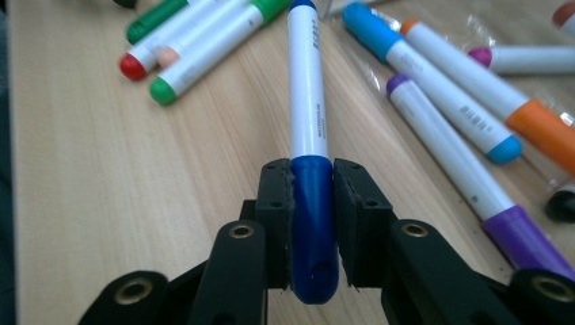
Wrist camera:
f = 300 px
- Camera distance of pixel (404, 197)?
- 14.6 cm
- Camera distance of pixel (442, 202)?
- 14.5 cm
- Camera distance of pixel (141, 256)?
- 13.3 cm
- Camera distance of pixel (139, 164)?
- 15.5 cm
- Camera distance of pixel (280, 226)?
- 7.3 cm
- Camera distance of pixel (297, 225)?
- 8.9 cm
